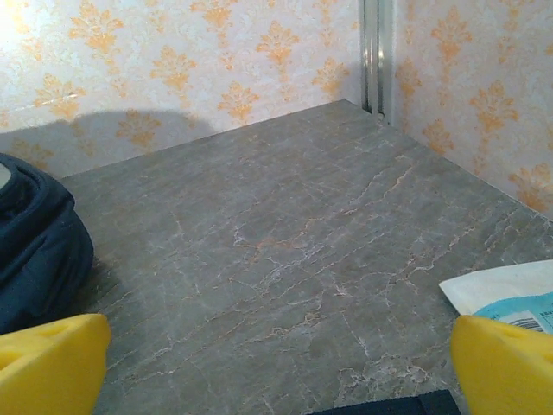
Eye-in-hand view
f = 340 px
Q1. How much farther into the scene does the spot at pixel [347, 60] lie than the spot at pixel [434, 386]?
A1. 33.0 cm.

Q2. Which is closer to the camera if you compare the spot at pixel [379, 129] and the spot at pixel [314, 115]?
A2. The spot at pixel [379, 129].

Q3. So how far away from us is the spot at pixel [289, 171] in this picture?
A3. 37.2 cm.

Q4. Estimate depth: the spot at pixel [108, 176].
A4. 43.5 cm.

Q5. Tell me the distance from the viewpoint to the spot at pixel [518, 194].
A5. 34.9 cm.

